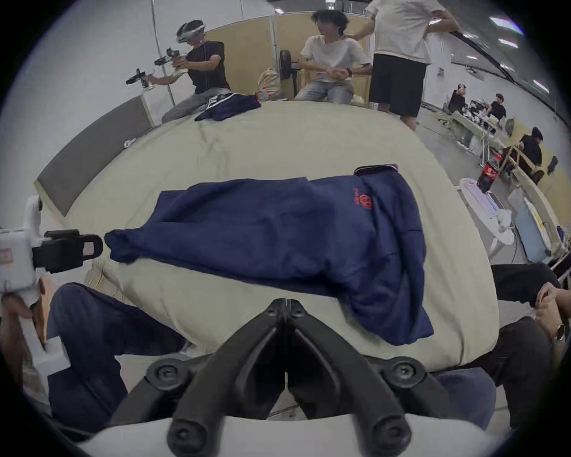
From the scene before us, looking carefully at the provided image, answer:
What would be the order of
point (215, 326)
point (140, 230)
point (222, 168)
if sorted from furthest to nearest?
point (222, 168)
point (140, 230)
point (215, 326)

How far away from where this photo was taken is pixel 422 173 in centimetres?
36.4

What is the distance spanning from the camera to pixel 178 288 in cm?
22.1

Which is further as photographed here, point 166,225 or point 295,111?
point 295,111

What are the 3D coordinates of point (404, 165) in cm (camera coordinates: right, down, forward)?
(33.2, -17.4, 38.5)

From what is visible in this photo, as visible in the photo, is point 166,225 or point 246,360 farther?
point 166,225

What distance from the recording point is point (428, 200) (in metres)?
0.298

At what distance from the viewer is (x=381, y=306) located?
162 mm

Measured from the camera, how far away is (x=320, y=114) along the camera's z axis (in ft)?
2.152

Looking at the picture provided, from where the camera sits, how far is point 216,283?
224 millimetres

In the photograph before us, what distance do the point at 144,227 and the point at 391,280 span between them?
398 mm

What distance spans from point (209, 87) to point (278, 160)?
139.0 cm

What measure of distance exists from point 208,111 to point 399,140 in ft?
3.146

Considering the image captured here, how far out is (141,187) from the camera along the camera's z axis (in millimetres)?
415

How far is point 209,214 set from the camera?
281mm

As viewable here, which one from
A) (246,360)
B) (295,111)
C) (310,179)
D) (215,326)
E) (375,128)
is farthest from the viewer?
(295,111)

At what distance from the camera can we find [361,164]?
383 mm

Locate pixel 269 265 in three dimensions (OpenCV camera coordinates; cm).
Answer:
(-2.0, 4.7, 21.2)

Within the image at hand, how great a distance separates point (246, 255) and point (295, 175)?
21.6cm

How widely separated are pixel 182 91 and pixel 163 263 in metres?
2.219

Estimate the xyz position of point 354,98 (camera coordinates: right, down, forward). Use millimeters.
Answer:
(572, -1083, 1094)

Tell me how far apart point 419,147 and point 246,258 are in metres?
0.697
